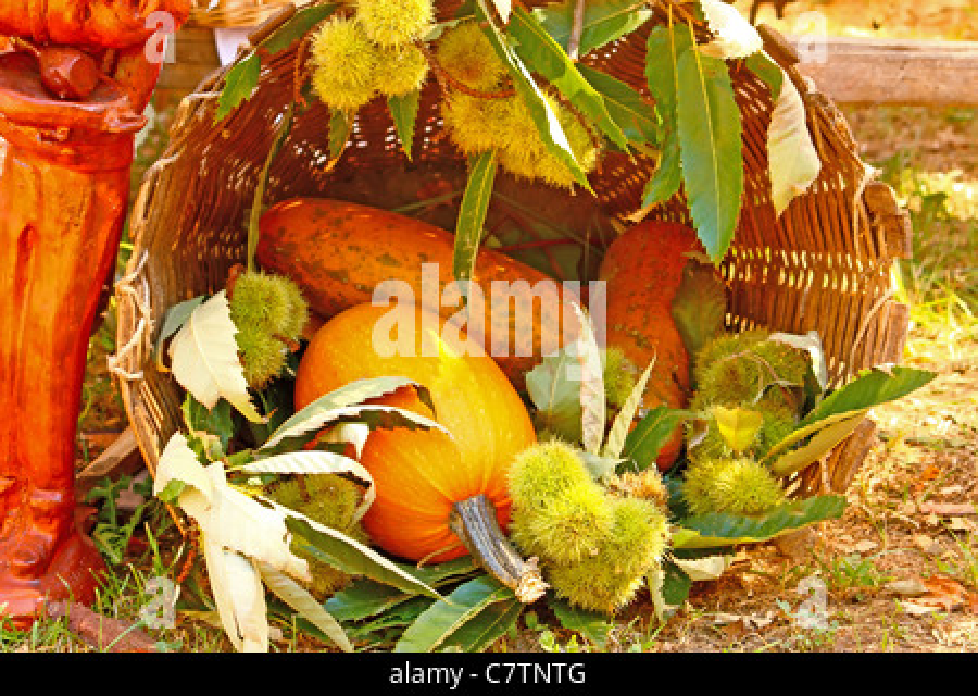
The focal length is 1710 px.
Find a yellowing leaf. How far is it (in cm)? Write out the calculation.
Location: (590, 383)
Edges: (581, 307), (594, 453)
Apparent span = sqrt((594 - 581)**2 + (453 - 307)**2) = 147 px
Actual span ~ 11.4 cm
Depth = focal length * actual span / apparent span = 1710 * 11.4 / 147 = 132.6 cm
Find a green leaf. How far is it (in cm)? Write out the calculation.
Location: (709, 148)
Edges: (696, 51), (720, 259)
Apparent span = sqrt((720 - 696)**2 + (259 - 51)**2) = 209 px
Actual span ~ 15.4 cm
Depth = focal length * actual span / apparent span = 1710 * 15.4 / 209 = 126.0 cm
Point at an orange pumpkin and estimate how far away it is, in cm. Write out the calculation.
Location: (422, 455)
Edges: (370, 305), (479, 557)
Apparent span = sqrt((479 - 370)**2 + (557 - 305)**2) = 275 px
Actual span ~ 21.1 cm
Depth = focal length * actual span / apparent span = 1710 * 21.1 / 275 = 131.2 cm
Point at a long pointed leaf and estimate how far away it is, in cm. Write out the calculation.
Location: (344, 407)
Edges: (261, 446), (420, 386)
Apparent span = sqrt((420 - 261)**2 + (446 - 386)**2) = 170 px
Actual span ~ 12.5 cm
Depth = focal length * actual span / apparent span = 1710 * 12.5 / 170 = 125.7 cm
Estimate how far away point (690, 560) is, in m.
1.26
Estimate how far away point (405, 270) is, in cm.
142.1
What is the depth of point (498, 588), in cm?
122.4
